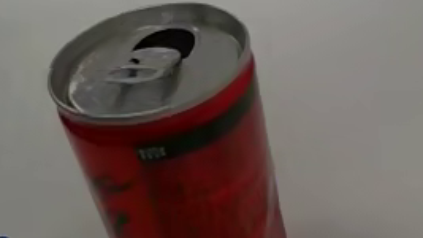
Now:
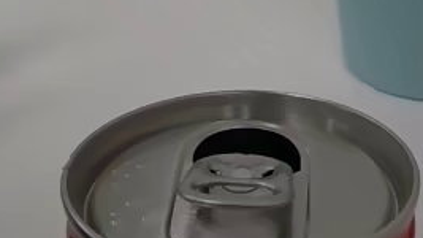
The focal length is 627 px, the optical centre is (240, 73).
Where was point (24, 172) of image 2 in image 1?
out of view
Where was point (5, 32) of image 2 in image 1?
out of view
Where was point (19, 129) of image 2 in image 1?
out of view
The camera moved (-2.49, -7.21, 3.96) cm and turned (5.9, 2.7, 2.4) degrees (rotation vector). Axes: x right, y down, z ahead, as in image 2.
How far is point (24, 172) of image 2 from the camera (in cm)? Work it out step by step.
In image 1: out of view, so can't triangulate
Depth by eye: about 41.8 cm
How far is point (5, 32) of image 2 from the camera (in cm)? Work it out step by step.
In image 1: out of view, so can't triangulate
Depth by eye: about 64.5 cm
